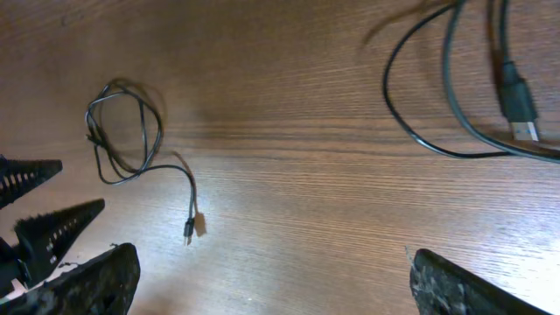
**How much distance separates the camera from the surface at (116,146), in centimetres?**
about 37.3 cm

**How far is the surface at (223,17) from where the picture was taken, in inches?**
about 10.0 in

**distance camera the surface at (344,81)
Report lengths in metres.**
about 0.222 m

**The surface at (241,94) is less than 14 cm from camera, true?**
no

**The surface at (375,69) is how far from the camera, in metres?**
about 0.209 m

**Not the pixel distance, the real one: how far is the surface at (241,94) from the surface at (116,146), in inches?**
about 8.4 in

